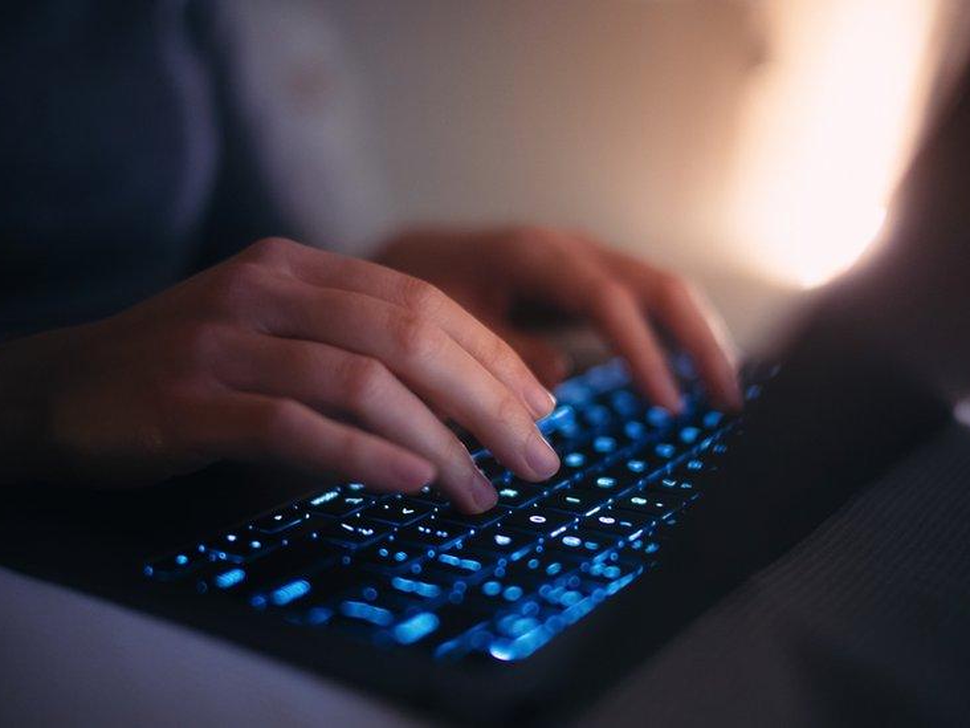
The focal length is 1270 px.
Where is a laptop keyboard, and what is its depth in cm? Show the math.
Location: (488, 550)
Edges: (164, 588), (737, 428)
Size in pixels = √((737 − 164)² + (588 − 428)²) = 595 px
Actual size ≈ 19.5 cm
Depth = focal length × actual size / size in pixels = 1270 × 19.5 / 595 = 41.6 cm
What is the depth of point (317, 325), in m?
0.48
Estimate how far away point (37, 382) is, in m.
0.50
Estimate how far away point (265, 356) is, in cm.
47.3
